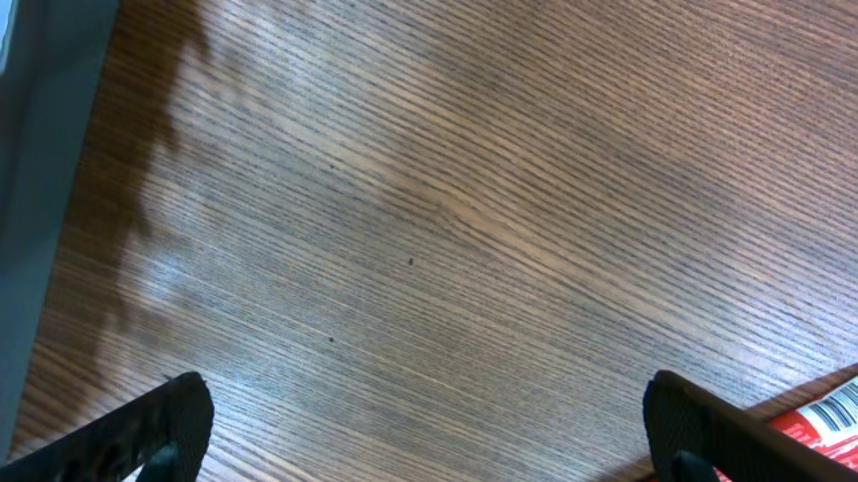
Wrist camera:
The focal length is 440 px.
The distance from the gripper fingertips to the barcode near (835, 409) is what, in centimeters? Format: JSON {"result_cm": 16.3}
